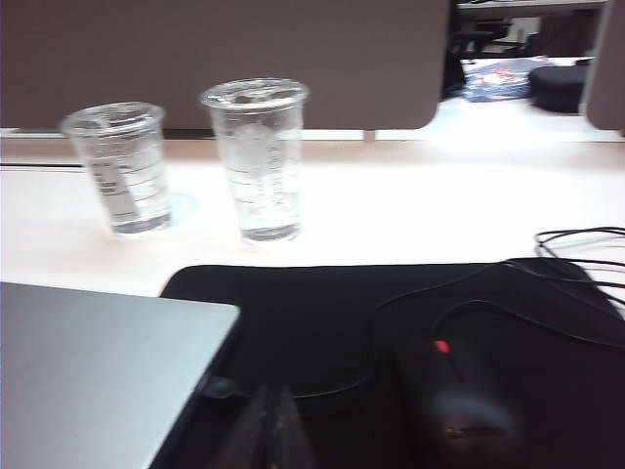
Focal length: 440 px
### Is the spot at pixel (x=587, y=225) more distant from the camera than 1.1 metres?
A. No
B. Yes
A

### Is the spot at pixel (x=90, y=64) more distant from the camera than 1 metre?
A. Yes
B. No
B

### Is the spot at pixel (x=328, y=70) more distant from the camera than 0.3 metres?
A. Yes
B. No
A

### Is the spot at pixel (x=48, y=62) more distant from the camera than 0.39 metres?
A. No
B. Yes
B

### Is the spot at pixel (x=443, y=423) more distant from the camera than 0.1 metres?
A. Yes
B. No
A

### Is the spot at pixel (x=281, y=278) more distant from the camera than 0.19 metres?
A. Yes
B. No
A

